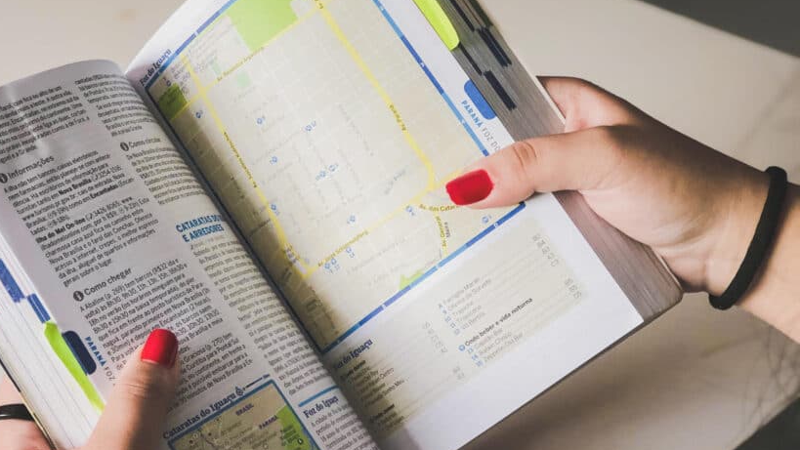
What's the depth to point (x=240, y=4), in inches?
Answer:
Roughly 20.0 in from the viewpoint.
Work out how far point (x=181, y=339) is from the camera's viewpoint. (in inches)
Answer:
Somewhere near 18.6 in.
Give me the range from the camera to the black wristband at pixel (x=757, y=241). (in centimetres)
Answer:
Roughly 51.1 cm.
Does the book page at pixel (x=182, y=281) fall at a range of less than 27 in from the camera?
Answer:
Yep.
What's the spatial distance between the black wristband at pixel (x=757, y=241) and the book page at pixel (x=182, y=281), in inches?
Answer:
Best guess: 8.6 in.
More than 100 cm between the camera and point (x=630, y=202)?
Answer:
Nope.
